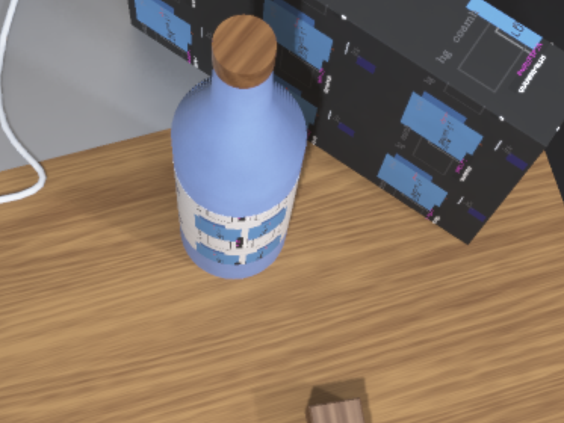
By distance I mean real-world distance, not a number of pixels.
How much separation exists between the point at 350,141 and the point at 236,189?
0.613 feet

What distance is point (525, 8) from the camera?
1.678 m

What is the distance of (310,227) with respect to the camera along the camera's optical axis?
2.727 feet

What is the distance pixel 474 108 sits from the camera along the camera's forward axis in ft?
2.142

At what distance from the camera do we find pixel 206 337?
0.803m

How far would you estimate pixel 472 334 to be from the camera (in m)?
0.815

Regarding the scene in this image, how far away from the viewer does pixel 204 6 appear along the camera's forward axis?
76.0 centimetres

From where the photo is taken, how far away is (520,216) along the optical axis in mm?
843

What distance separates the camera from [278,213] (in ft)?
2.297

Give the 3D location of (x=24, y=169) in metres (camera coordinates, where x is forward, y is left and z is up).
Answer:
(0.832, 0.184, 0.030)

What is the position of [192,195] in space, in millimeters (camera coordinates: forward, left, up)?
(667, 51, 9)

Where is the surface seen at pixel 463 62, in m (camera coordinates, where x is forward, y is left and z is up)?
(0.652, -0.101, 0.083)

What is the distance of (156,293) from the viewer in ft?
2.659
